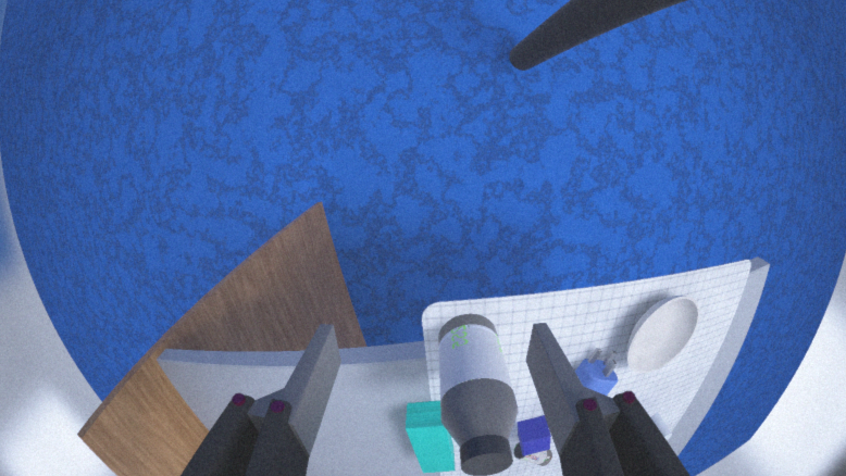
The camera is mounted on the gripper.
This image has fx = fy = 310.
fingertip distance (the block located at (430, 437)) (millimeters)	201
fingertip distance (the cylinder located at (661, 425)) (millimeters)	434
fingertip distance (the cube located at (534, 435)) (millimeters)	253
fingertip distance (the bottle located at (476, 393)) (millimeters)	67
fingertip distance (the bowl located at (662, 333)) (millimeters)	287
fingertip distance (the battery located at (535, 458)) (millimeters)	311
